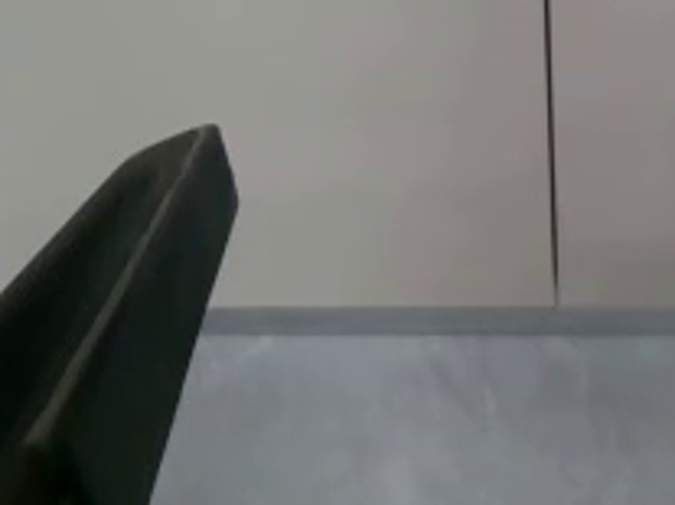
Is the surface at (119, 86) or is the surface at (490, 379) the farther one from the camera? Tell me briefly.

It would be the surface at (490, 379).

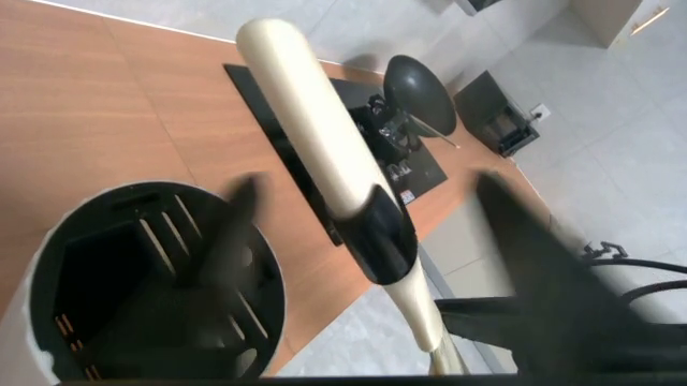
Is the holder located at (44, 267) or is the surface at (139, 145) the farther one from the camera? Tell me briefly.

It would be the surface at (139, 145).

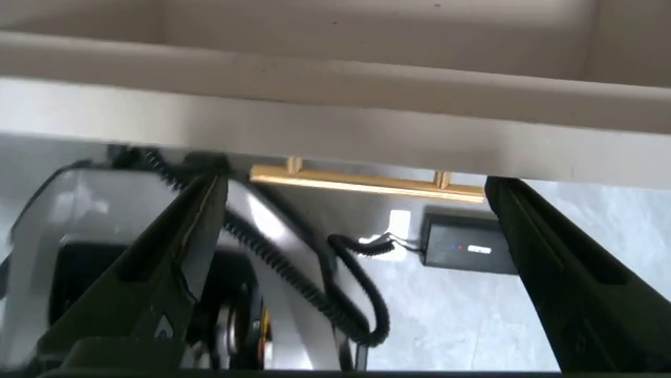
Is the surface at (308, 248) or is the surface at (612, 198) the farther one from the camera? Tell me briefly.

It would be the surface at (612, 198).

